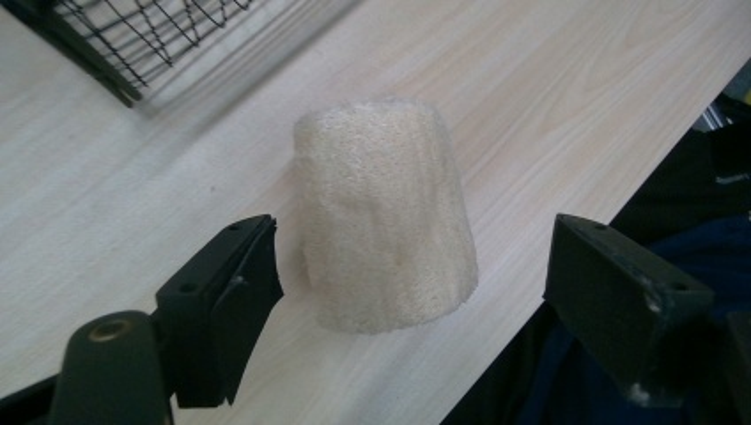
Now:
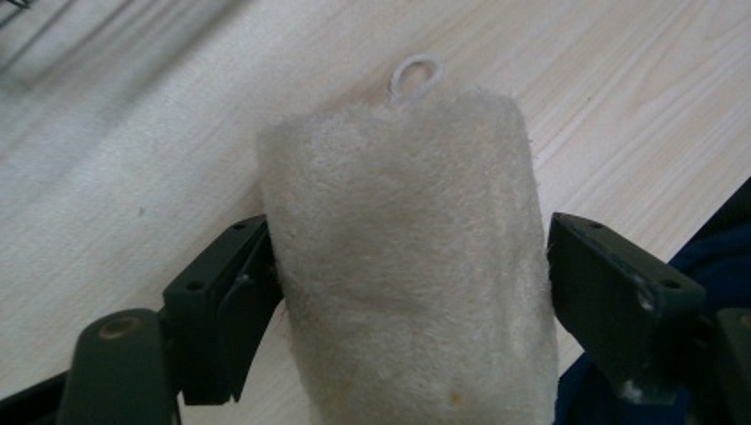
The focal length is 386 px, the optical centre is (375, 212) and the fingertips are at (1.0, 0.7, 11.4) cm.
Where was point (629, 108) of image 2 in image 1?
[537, 136]
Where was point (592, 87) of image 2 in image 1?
[509, 120]
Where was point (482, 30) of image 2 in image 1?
[443, 73]
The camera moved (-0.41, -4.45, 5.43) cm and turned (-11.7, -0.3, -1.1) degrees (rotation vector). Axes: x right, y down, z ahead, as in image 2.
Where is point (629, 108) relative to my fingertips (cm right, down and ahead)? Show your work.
Same point in image 1: (537, 136)
Lens distortion: small
With the camera's turn undone = (537, 136) rotated by (11.7, 0.3, 1.1) degrees = (552, 53)
Shift in x = 552 − 629 = -77 px
Pixels from centre = 552 − 375 = 177 px
Depth = (focal length × move right − pixels from centre × move ahead) / shift = (386 × (-0.41) − 177 × 5.43) / (-77) = (-158.26 − 961.11) / (-77) = -1119.37 / (-77) = 14.5 cm
Right of the camera = (x − centre x) × depth / focal length = (629 − 375) × 14.5 / 386 = 9.5 cm
Down from the camera = (y − centre y) × depth / focal length = (108 − 212) × 14.5 / 386 = -3.9 cm
From the fingertips = (right, down, depth) − fingertips = (9.5, -3.9, 14.5) − (1.0, 0.7, 11.4) = (8.5, -4.6, 3.1) cm
Between the fingers? no
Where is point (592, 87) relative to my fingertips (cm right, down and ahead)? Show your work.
Same point in image 1: (509, 120)
Lens distortion: small
With the camera's turn undone = (509, 120) rotated by (11.7, 0.3, 1.1) degrees = (524, 34)
Shift in x = 524 − 592 = -68 px
Pixels from centre = 524 − 375 = 149 px
Depth = (focal length × move right − pixels from centre × move ahead) / shift = (386 × (-0.41) − 149 × 5.43) / (-68) = (-158.26 − 809.07) / (-68) = -967.33 / (-68) = 14.2 cm
Right of the camera ≈ 8.1 cm
Down from the camera ≈ -4.7 cm
From the fingertips = (right, down, depth) − fingertips = (8.1, -4.7, 14.2) − (1.0, 0.7, 11.4) = (7.1, -5.4, 2.8) cm
Between the fingers? no
